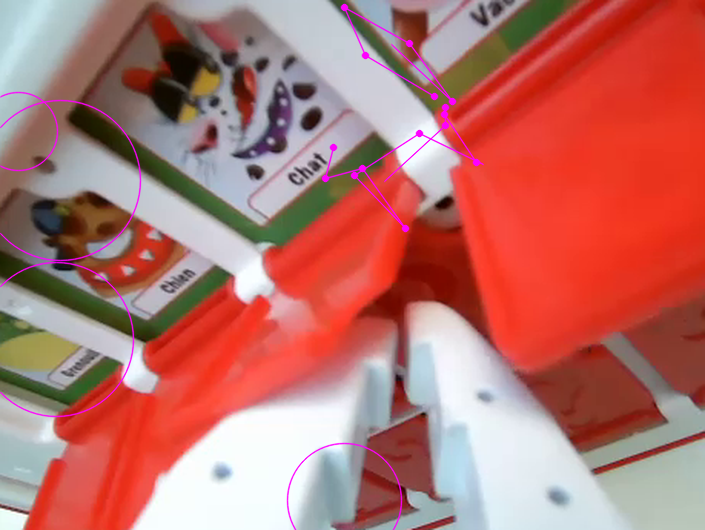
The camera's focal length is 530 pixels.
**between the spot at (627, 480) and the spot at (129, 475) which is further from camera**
Comparing the spot at (627, 480) with the spot at (129, 475), the object at greater depth is the spot at (627, 480).

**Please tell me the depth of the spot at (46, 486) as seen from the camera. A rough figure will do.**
Seen from the camera, the spot at (46, 486) lies at a depth of 98 millimeters.

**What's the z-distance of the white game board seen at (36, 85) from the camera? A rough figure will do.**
Seen from the camera, the white game board seen at (36, 85) lies at a depth of 54 millimeters.

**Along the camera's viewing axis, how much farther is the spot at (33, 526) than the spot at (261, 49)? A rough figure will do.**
The range offset of the spot at (33, 526) beyond the spot at (261, 49) is 32 millimeters.

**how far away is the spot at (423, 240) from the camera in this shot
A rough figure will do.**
From the viewpoint of this photo, the spot at (423, 240) is 73 millimeters away.

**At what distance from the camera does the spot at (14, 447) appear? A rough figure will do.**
The range from the camera to the spot at (14, 447) is 107 millimeters.

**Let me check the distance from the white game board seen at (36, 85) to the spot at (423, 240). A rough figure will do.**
distance from the white game board seen at (36, 85) to the spot at (423, 240) is roughly 49 millimeters

